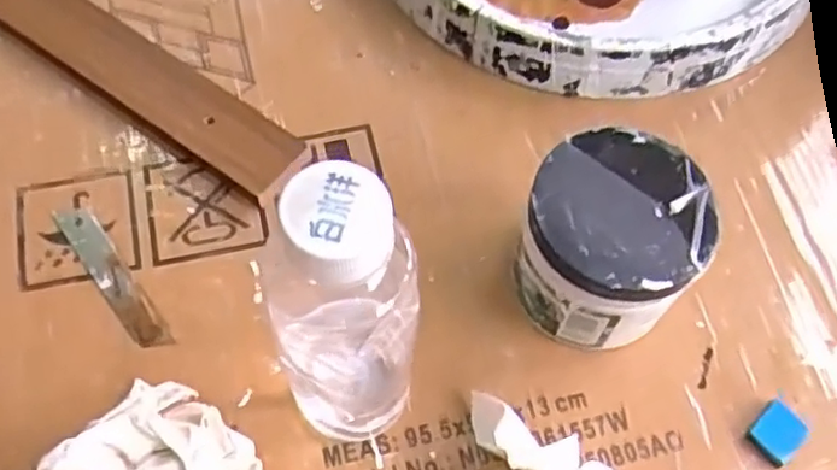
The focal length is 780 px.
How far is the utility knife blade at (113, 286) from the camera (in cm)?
40.7
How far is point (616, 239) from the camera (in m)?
0.333
